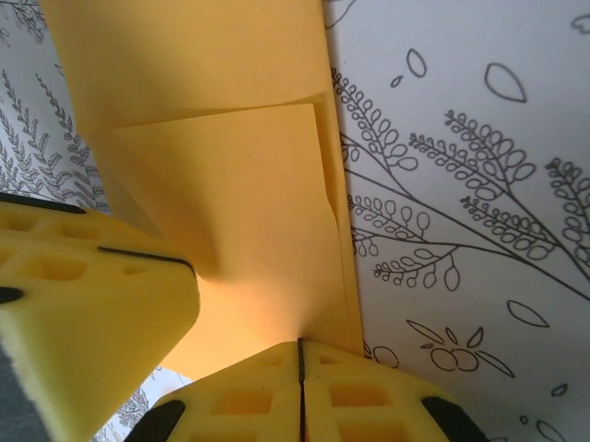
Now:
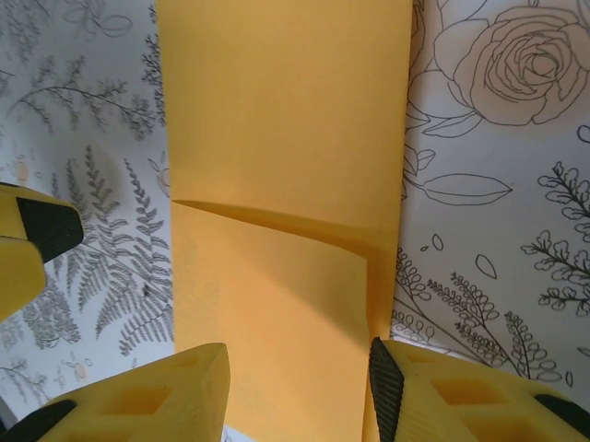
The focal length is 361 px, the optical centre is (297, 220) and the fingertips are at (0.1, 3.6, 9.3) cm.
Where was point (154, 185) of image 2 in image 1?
[69, 101]
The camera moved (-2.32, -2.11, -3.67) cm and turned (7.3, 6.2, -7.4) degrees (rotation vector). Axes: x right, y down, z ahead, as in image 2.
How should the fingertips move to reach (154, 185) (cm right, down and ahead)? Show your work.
In image 1: (69, 101)
Lens distortion: small
Corrected for the turn = (69, 101) rotated by (-7.3, -6.2, 7.4) degrees = (36, 112)
Disparity in x = 36 - 154 = -118 px
Pixels from centre = 36 - 297 = -261 px
Depth = (focal length · move right - pixels from centre · move ahead) / disparity = (361 · (-2.32) - (-261) · (-3.67)) / (-118) = (-837.52 - 957.87) / (-118) = -1795.39 / (-118) = 15.2 cm
Right of the camera = (x - centre x) · depth / focal length = (154 - 297) · 15.2 / 361 = -6.0 cm
Down from the camera = (y - centre y) · depth / focal length = (185 - 220) · 15.2 / 361 = -1.5 cm
Offset = (right, down, depth) - fingertips = (-6.0, -1.5, 15.2) - (0.1, 3.6, 9.3) = (-6.1, -5.1, 5.9) cm
Between the fingers? no
